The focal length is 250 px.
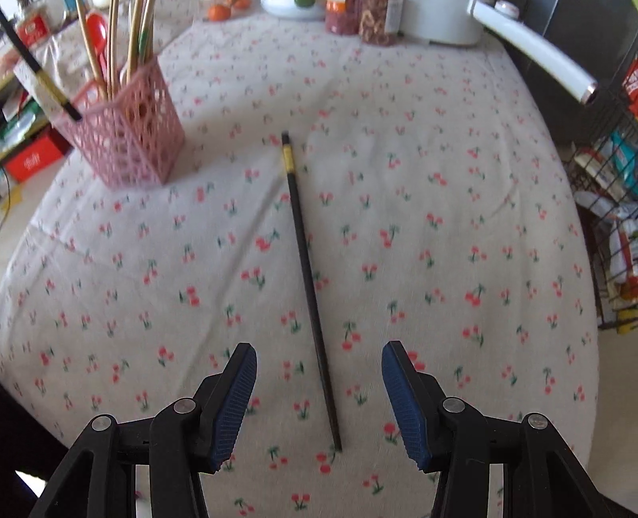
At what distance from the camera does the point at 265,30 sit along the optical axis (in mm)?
348

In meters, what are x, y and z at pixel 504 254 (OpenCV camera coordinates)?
(0.144, -0.010, 0.197)

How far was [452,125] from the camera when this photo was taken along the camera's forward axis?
259mm

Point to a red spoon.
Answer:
(97, 32)

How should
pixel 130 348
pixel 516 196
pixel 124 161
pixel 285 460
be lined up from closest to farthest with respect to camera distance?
pixel 285 460 → pixel 130 348 → pixel 124 161 → pixel 516 196

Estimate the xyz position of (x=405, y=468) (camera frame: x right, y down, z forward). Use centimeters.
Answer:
(5.1, 11.9, 13.8)

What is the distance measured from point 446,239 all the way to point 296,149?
14.5 centimetres

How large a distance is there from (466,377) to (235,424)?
5.57 inches

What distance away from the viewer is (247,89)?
27.9cm

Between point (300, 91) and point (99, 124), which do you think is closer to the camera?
point (99, 124)

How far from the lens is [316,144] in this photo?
0.24 metres

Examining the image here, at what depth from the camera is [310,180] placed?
0.22 m

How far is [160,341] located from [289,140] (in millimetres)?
195

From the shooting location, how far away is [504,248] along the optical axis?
199mm

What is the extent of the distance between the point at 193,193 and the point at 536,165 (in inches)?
13.57

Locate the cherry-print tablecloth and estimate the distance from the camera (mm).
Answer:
(439, 198), 219 mm

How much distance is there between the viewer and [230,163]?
0.23m

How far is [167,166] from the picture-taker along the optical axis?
0.23 metres

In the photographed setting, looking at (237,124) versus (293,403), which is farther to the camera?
(237,124)
